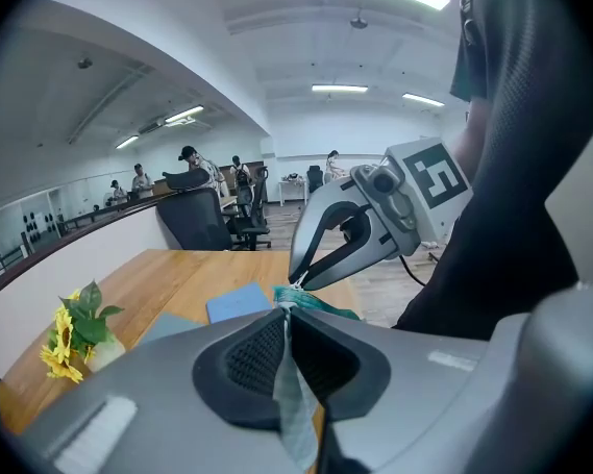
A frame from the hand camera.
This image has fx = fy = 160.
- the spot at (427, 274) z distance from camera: 150 cm
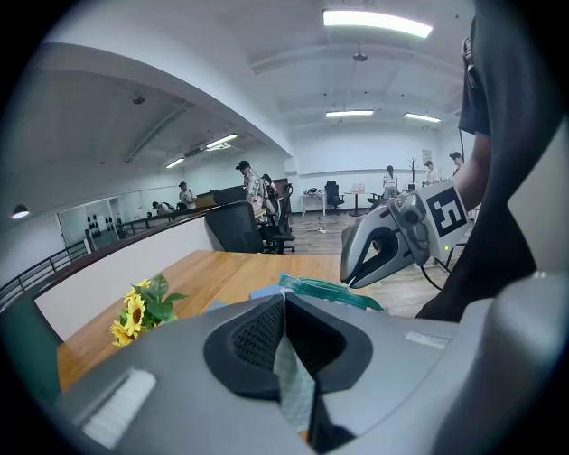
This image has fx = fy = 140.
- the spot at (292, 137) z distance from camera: 402 cm
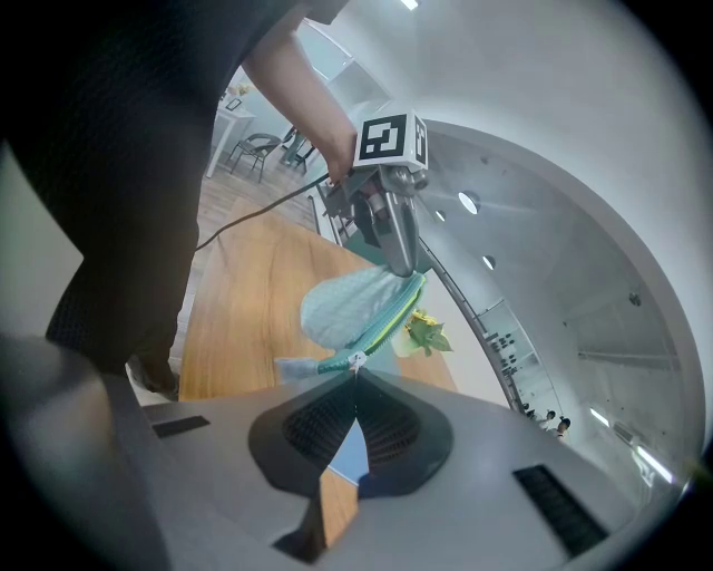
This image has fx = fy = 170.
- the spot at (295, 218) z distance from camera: 208 cm
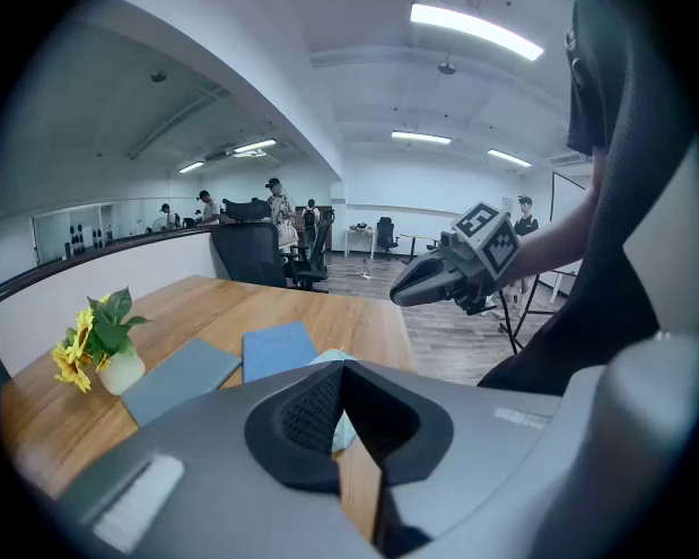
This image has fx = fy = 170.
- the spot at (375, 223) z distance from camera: 441 cm
